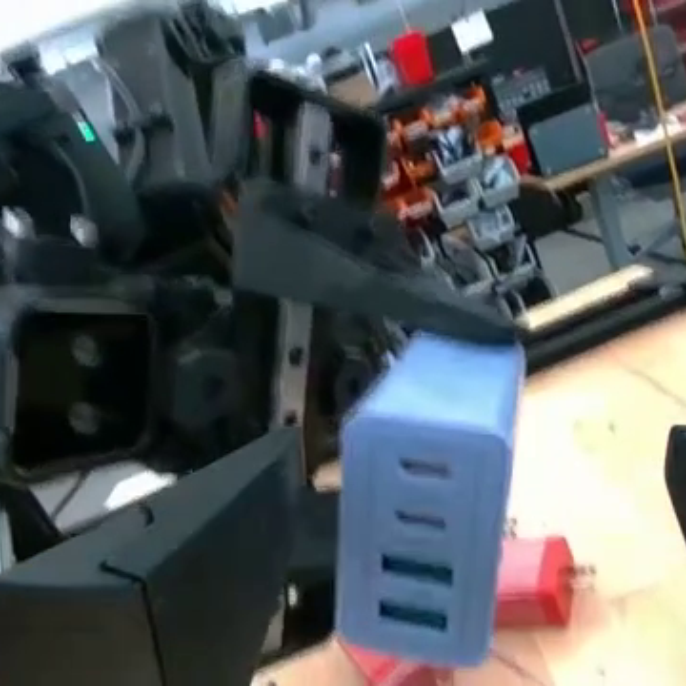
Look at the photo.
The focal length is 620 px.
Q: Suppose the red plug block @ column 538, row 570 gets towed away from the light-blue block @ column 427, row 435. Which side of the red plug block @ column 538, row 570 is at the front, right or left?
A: right
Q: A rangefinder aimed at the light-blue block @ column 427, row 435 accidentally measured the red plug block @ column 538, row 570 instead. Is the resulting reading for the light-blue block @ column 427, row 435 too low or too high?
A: too high
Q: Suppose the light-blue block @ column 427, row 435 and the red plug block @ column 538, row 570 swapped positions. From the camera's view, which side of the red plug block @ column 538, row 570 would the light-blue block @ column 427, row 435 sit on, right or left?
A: right
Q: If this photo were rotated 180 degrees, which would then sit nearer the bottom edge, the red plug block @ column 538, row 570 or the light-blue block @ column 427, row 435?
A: the light-blue block
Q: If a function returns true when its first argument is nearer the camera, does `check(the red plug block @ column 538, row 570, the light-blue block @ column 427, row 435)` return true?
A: no
